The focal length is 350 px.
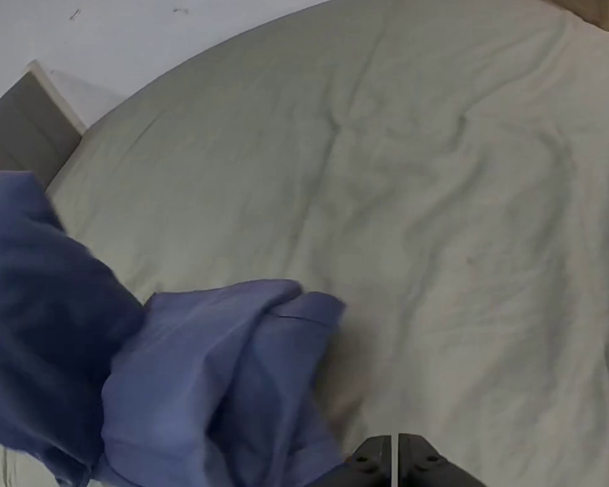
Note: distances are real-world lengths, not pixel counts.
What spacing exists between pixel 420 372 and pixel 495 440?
0.059 metres

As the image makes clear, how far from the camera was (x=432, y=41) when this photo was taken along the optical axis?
456 mm

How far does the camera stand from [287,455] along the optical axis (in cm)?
16.3

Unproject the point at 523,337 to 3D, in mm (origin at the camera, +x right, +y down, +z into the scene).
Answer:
(125, 53, 170)

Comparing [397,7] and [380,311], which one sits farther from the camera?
[397,7]

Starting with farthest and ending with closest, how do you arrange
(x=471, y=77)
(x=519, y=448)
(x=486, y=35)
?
(x=486, y=35) → (x=471, y=77) → (x=519, y=448)

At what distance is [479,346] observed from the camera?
18.0 centimetres

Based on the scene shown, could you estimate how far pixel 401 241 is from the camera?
249 millimetres

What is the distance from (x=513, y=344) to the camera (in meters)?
0.171

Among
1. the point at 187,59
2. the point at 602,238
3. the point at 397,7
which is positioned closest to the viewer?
the point at 602,238

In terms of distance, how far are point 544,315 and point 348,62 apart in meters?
0.459

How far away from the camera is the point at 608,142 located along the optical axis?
0.227m

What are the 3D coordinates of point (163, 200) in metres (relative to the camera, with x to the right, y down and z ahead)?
(-0.186, -0.059, 0.446)

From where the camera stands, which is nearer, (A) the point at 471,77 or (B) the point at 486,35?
(A) the point at 471,77

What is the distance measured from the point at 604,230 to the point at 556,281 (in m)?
0.062

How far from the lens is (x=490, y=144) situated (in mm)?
276

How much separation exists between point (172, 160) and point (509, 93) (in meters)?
0.458

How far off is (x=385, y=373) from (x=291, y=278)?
0.352ft

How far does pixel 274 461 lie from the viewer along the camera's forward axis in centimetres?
16.0

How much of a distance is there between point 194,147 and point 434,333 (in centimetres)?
44.1

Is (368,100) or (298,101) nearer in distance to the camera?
(368,100)

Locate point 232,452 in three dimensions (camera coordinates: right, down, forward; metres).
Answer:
(-0.044, 0.107, 0.163)

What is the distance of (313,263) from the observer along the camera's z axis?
27.1 cm
